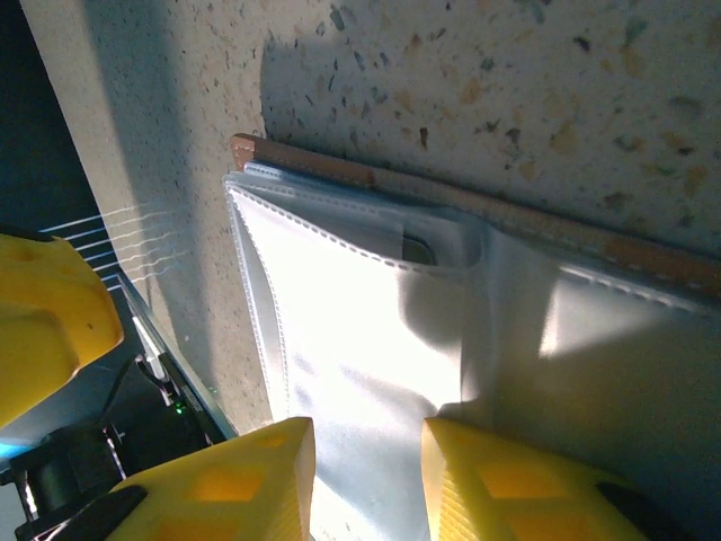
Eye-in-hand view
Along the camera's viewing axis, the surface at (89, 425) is 15.1 inches out.
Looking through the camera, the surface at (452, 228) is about 2.8 inches away.
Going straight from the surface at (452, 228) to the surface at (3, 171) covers 25.2 inches.
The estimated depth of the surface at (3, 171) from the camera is 20.4 inches.
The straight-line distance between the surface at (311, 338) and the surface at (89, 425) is 14.7 inches.
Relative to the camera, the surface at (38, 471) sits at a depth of 13.7 inches.
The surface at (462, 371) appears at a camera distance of 3.1 inches.
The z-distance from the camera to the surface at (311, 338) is 4.4 inches.
